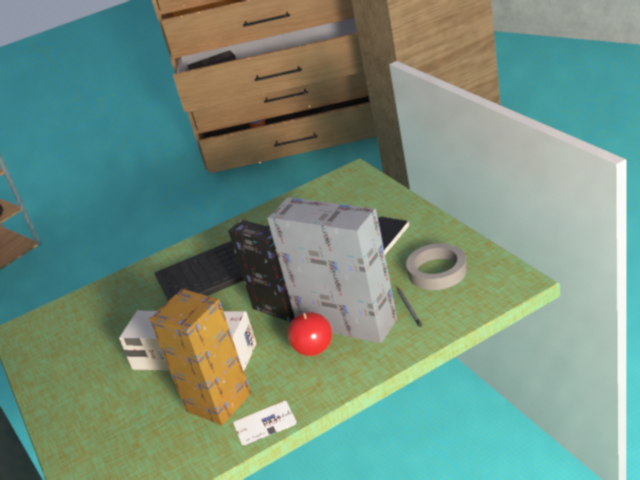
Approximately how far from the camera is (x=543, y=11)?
12.218ft

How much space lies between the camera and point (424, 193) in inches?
77.09

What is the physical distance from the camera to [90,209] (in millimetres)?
3287

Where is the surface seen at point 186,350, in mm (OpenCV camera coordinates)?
(-191, 158, 1211)

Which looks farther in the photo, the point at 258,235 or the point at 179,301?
the point at 258,235

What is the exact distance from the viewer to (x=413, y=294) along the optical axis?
145.2cm

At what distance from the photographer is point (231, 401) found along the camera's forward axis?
129.1 centimetres

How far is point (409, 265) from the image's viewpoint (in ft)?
4.864

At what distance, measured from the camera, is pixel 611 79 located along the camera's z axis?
10.861 ft

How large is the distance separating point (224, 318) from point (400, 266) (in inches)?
16.06

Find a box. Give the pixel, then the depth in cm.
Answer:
(335, 265), 131.0 cm

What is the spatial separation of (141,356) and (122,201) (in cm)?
196.5

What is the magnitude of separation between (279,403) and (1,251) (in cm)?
216.3

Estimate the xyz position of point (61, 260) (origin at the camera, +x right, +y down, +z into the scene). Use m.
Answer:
(-0.921, 0.073, 3.012)

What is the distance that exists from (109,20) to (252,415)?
452.9 centimetres

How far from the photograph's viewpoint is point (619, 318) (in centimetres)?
150.9

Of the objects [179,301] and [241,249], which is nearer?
[179,301]

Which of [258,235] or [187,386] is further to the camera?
[258,235]
